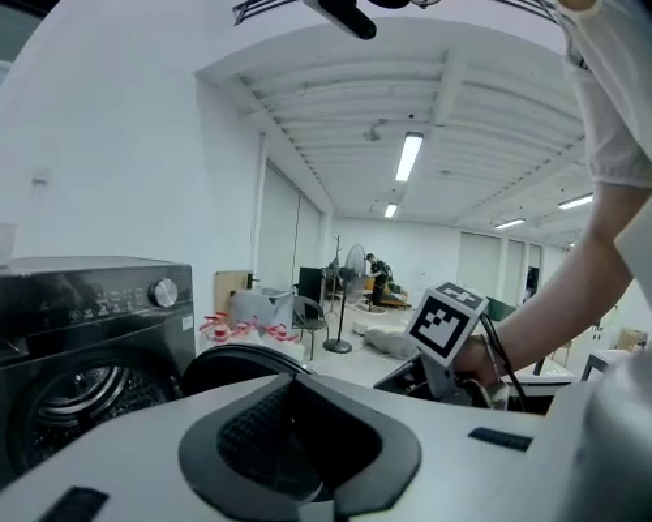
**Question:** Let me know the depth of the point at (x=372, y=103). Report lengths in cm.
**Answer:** ~181.8 centimeters

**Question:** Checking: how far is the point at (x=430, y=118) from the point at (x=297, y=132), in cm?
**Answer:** ~163.6 centimeters

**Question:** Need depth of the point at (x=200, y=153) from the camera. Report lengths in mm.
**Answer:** ~1287 millimeters

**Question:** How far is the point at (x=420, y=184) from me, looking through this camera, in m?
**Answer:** ~3.554 meters

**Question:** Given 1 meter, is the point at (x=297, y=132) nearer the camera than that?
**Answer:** No

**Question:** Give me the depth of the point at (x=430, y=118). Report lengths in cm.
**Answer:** ~189.1 centimeters

